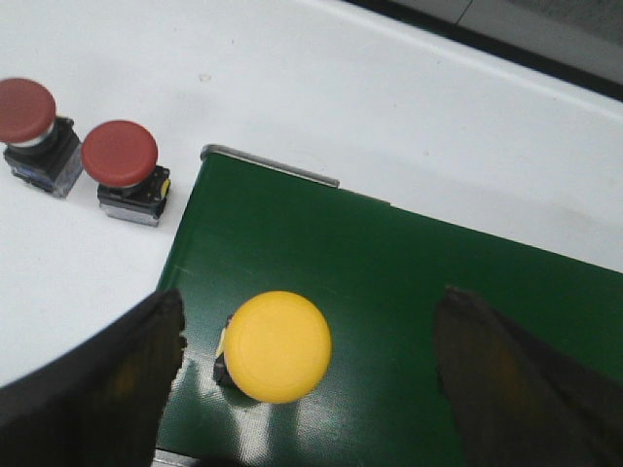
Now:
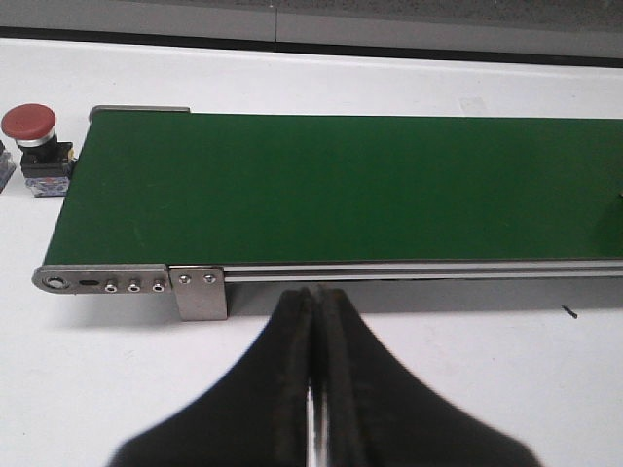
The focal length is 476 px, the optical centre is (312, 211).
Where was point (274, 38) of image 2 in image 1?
[457, 20]
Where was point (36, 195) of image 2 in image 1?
[108, 214]
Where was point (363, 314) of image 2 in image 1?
out of view
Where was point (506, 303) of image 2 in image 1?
out of view
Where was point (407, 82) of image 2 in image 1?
[609, 142]
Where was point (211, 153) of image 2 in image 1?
[357, 276]
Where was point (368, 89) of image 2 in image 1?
[556, 142]
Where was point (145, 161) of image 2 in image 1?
[267, 270]
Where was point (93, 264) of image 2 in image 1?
[176, 456]
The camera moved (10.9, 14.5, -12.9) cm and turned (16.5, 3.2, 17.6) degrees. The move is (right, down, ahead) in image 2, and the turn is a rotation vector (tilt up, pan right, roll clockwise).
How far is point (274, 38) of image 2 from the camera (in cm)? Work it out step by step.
Match in image 1: (457, 20)
Lens distortion: small
Corrected for the turn = (457, 20) rotated by (-16.5, -3.2, -17.6) degrees = (380, 139)
Parallax in x = 380 - 274 = 106 px
Pixels from centre = 380 - 312 = 68 px
Depth = (focal length * move right - pixels from centre * move ahead) / parallax = (476 * 10.9 - 68 * (-12.9)) / 106 = (5188.4 - (-877.2)) / 106 = 6065.6 / 106 = 57.2 cm
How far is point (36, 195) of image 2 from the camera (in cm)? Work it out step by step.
Match in image 1: (108, 214)
Lens distortion: small
Corrected for the turn = (108, 214) rotated by (-16.5, -3.2, -17.6) degrees = (95, 429)
Parallax in y = 429 - 195 = 234 px
Pixels from centre = 429 - 211 = 218 px
Depth = (focal length * move down - pixels from centre * move ahead) / parallax = (476 * 14.5 - 218 * (-12.9)) / 234 = (6902 - (-2812.2)) / 234 = 9714.2 / 234 = 41.5 cm
